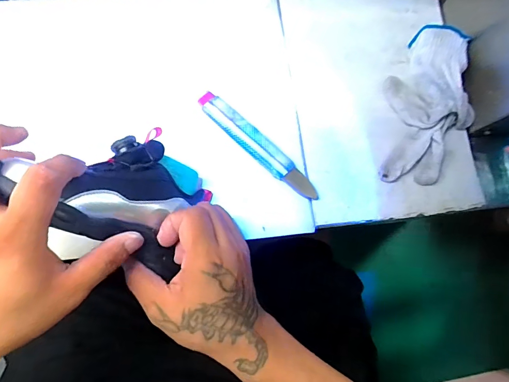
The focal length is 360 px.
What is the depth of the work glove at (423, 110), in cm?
40.0
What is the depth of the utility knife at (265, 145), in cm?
39.5
